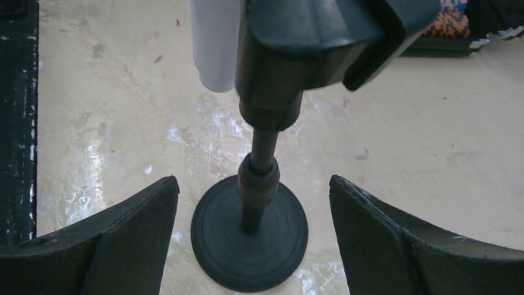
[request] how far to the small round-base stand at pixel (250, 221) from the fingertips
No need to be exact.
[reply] Around 114 millimeters
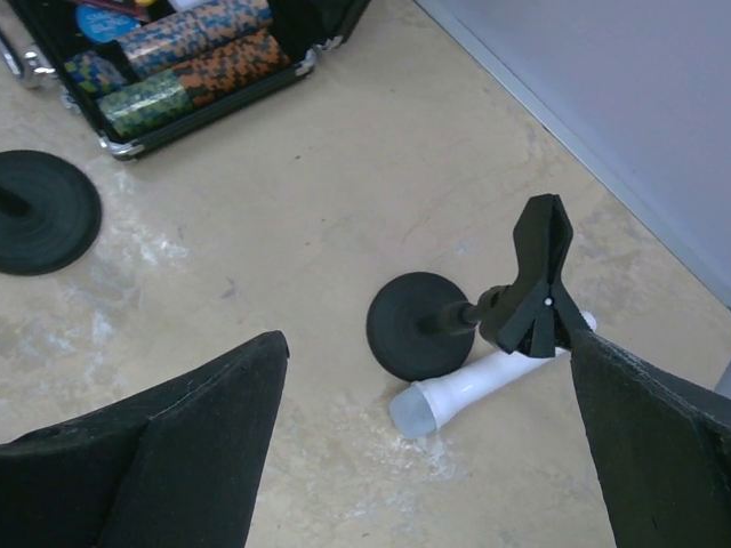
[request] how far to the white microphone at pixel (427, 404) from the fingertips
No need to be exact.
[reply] Around 308 millimeters
